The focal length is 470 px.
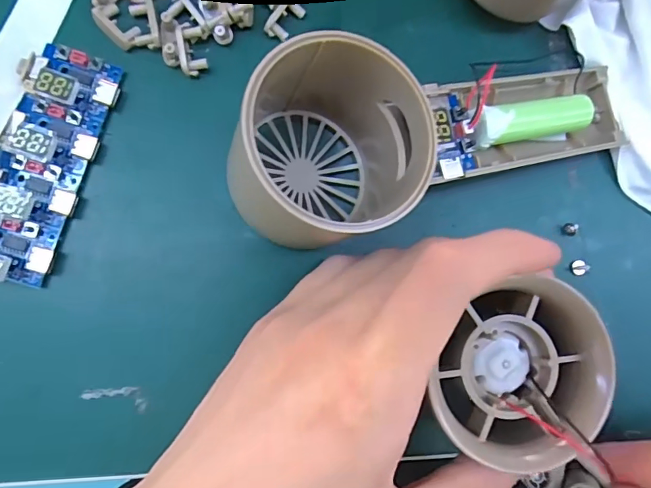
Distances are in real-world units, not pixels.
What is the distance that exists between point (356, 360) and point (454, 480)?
5.5 cm

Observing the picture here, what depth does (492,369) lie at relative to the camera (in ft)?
0.486

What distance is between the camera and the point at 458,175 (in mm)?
168

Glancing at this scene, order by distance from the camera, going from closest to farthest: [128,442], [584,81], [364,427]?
[364,427] → [128,442] → [584,81]

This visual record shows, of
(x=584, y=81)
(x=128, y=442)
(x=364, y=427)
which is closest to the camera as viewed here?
(x=364, y=427)

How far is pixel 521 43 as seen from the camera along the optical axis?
209 millimetres

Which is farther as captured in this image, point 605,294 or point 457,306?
point 605,294

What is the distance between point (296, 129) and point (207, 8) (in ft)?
0.195

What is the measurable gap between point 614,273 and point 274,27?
6.84 inches

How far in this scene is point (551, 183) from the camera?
20.0cm

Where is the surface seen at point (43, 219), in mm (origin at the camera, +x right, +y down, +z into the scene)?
(-101, -9, 170)

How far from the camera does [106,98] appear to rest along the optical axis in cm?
17.6

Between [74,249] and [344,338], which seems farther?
[74,249]

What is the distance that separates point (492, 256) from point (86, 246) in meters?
0.145

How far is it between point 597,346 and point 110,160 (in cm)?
18.3

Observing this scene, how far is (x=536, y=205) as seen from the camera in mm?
200

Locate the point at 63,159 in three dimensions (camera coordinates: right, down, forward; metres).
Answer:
(-0.096, -0.031, 0.173)

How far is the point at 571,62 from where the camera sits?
0.674 ft

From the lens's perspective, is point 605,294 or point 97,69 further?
point 605,294

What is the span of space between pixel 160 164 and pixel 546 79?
15.6 cm

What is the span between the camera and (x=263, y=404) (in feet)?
0.438

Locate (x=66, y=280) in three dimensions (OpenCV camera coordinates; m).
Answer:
(-0.096, 0.014, 0.175)

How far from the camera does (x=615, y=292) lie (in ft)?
0.656
